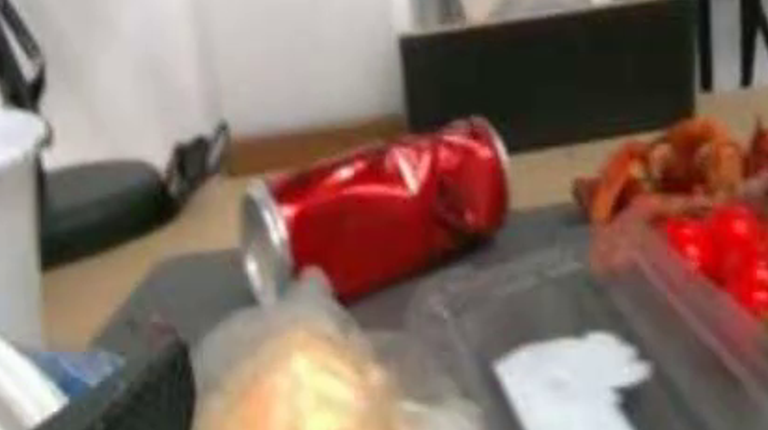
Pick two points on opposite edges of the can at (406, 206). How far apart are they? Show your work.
Physical span ~ 14.7 cm
Opposite edges: (243, 259), (506, 175)
Apparent span = sqrt((506 - 243)**2 + (259 - 175)**2) = 276 px
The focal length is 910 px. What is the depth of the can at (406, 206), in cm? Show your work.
Depth = focal length * physical span / apparent span = 910 * 14.7 / 276 = 48.5 cm
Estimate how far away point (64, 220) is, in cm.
61.6
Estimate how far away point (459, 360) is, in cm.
39.4
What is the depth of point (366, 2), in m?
0.744
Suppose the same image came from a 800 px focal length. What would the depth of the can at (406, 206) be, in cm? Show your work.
Depth = focal length * physical span / apparent span = 800 * 14.7 / 276 = 42.6 cm
